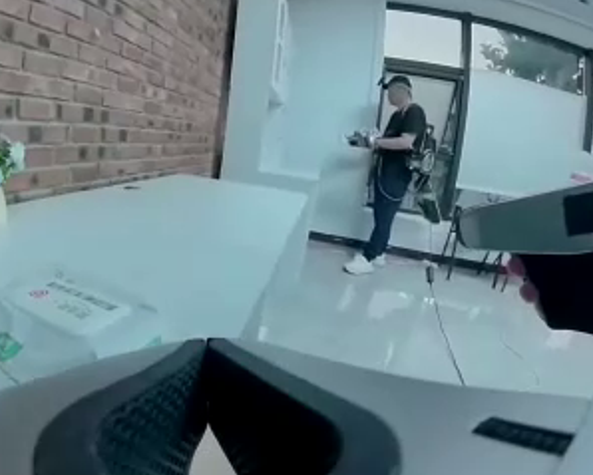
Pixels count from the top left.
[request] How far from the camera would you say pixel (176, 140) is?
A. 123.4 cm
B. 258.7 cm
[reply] A. 123.4 cm
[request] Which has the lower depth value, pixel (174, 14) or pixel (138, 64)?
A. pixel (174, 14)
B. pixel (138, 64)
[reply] B. pixel (138, 64)
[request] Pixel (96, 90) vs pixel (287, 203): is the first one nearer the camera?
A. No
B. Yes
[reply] B. Yes
